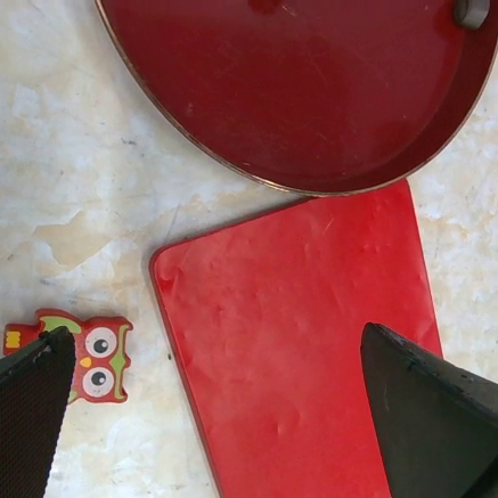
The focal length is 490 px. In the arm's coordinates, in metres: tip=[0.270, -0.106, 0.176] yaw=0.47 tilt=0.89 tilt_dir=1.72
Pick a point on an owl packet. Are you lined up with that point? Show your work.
Owl packet: pixel (97, 333)
Spot straight below the gripper: (119, 294)
Offset right in the picture ≈ -0.016 m
Offset up in the picture ≈ -0.020 m
Picture right, in the arm's axes = (cos(yaw), sin(yaw)) = (cos(0.47), sin(0.47)) = (0.892, 0.453)
Picture up, in the arm's axes = (-sin(yaw), cos(yaw)) = (-0.453, 0.892)
Move = offset right × picture right + offset up × picture up = -0.016 × (0.892, 0.453) + (-0.020) × (-0.453, 0.892) = (-0.005, -0.025) m
Target = tip + move = (0.270, -0.106) + (-0.005, -0.025) = (0.265, -0.131) m
Distance to move = √((-0.005)² + (-0.025)²) = 0.025 m
Lined up (within 0.02 m)? 0.025 ≥ 0.02, so no
